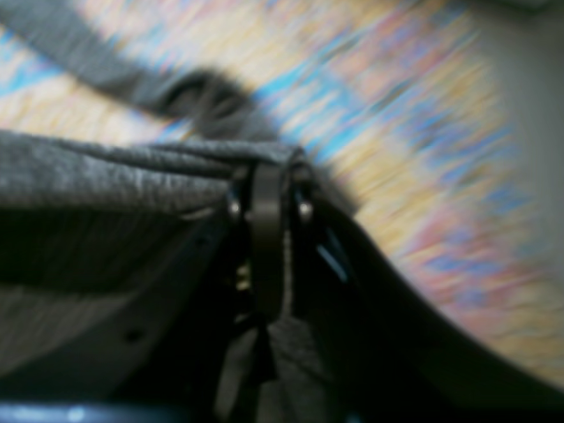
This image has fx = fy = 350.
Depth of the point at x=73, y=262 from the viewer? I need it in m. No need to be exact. 0.18 m.
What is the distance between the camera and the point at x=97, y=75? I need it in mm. 250 mm.
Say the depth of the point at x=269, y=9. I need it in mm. 329 mm.
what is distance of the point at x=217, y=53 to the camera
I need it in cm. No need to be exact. 29 cm.
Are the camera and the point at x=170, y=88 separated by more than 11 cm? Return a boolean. True
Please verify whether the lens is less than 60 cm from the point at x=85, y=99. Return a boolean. True
